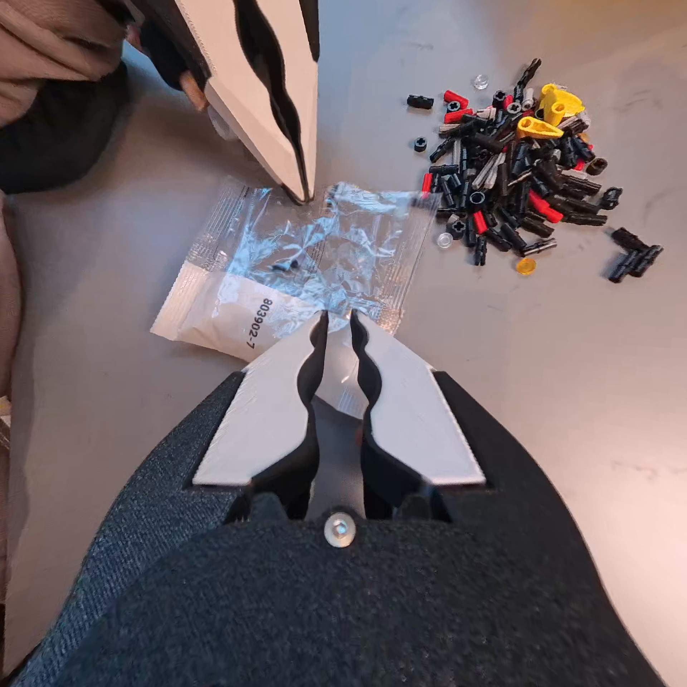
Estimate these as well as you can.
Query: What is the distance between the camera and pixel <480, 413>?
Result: about 0.080 meters
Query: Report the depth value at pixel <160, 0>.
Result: about 0.112 meters
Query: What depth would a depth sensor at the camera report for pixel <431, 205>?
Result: about 0.169 meters
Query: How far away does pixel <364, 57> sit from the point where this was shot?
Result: about 0.199 meters
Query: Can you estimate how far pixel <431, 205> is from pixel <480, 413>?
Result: about 0.134 meters
